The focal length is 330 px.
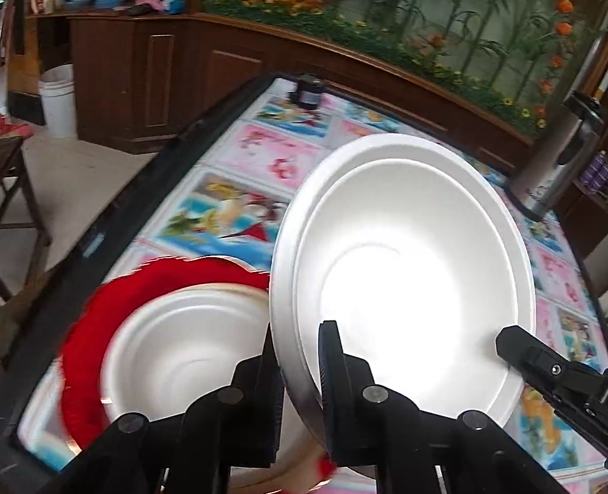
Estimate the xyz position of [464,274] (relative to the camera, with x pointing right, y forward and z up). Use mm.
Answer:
(90, 169, -16)

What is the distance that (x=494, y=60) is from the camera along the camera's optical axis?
109.6cm

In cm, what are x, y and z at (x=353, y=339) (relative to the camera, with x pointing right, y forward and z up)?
(2.3, 15.1, -4.4)

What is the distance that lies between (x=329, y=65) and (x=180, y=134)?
3.262ft

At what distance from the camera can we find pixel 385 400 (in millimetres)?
72

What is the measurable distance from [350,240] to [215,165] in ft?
0.993

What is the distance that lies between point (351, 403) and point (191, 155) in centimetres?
40.4

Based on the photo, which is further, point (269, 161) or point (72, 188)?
point (72, 188)

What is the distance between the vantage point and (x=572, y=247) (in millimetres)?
597

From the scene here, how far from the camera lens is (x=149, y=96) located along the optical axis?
4.286 feet

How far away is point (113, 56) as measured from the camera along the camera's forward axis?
3.624 ft

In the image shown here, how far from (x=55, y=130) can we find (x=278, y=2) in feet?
4.550

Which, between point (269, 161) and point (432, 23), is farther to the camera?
point (432, 23)

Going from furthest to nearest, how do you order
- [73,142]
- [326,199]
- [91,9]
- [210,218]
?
[73,142], [91,9], [210,218], [326,199]

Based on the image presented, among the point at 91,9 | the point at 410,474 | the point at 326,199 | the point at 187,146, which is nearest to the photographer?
the point at 410,474

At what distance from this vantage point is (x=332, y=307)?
150 mm

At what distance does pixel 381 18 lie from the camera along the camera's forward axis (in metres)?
1.085

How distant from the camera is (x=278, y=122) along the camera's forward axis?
0.530 m

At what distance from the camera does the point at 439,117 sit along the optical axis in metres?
1.261

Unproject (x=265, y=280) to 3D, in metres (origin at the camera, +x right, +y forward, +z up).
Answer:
(-0.030, 0.257, -0.027)

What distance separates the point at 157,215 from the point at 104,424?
0.738 ft

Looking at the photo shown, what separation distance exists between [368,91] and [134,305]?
1.304 metres

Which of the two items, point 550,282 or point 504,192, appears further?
point 504,192
